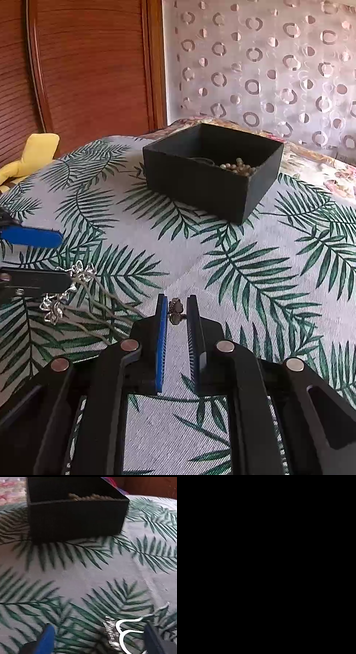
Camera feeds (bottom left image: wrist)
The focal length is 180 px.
depth to the spot at pixel [12, 517]: 26 cm.
nearer of the silver hairpin at [128, 638] and the spot at pixel [32, 647]: The spot at pixel [32, 647].
depth order the spot at pixel [44, 591] vs the spot at pixel [1, 534] - farther: The spot at pixel [1, 534].
distance from camera to the spot at pixel [130, 566]: 21 cm.
the spot at pixel [19, 487] depth: 113 cm.
point-to-point distance the spot at pixel [44, 591]–the silver hairpin at [128, 638]: 9 cm.
